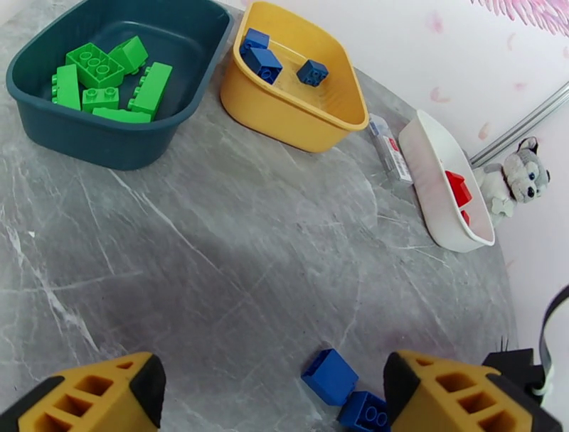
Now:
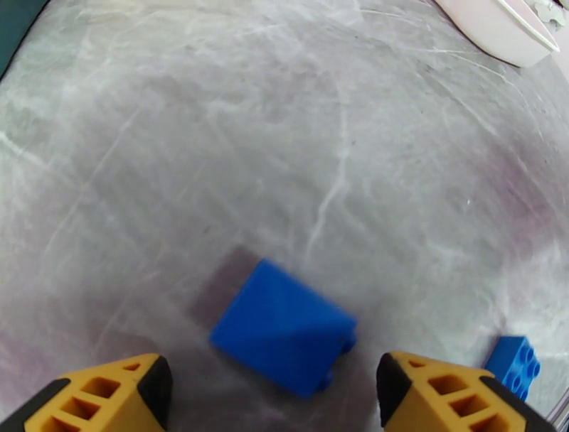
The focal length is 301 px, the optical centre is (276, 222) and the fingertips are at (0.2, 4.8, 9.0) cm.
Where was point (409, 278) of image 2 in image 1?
[373, 366]
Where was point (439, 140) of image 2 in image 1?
[396, 305]
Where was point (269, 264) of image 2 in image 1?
[334, 351]
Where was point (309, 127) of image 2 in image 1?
[346, 293]
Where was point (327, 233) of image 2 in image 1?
[346, 342]
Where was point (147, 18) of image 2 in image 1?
[273, 184]
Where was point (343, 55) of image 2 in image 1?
[364, 251]
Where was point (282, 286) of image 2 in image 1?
[338, 360]
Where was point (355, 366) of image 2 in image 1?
[356, 397]
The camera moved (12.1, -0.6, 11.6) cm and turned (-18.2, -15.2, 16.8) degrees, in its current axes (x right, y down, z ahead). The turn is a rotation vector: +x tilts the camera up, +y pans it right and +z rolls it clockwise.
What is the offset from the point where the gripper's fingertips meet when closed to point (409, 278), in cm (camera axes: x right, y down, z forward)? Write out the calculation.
Match in image 1: (373, 366)
Lens distortion: too large to triangulate
Estimated depth ≈ 11.5 cm
Right of the camera ≈ 5.6 cm
Down from the camera ≈ 2.3 cm
Offset = (right, down, depth) − fingertips = (5.6, 2.3, 11.5) − (0.2, 4.8, 9.0) = (5.4, -2.5, 2.5) cm
Between the fingers? no
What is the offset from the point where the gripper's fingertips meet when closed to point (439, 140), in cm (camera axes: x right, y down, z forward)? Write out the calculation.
Match in image 1: (396, 305)
Lens distortion: small
Corrected for the turn = (396, 305) rotated by (18.2, 15.2, -16.8) degrees = (506, 157)
Disparity in x = 506 − 439 = 67 px
Pixels from centre = 506 − 276 = 230 px
Depth = (focal length × move right − pixels from centre × move ahead) ÷ disparity = (301 × 12.1 − 230 × 11.6) ÷ 67 = (3642.1 − 2668) ÷ 67 = 974.1 ÷ 67 = 14.5 cm
Right of the camera ≈ 9.2 cm
Down from the camera ≈ -4.6 cm
Offset = (right, down, depth) − fingertips = (9.2, -4.6, 14.5) − (0.2, 4.8, 9.0) = (9.0, -9.4, 5.5) cm
Between the fingers? no
